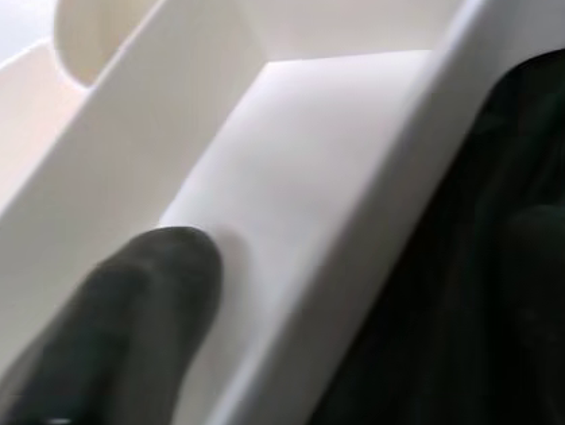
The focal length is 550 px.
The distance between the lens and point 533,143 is 10.7 cm.
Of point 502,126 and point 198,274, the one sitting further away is point 502,126.
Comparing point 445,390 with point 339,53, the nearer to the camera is point 445,390.
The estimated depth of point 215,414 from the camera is 7.1 cm.
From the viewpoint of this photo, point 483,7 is 8.2 cm away.
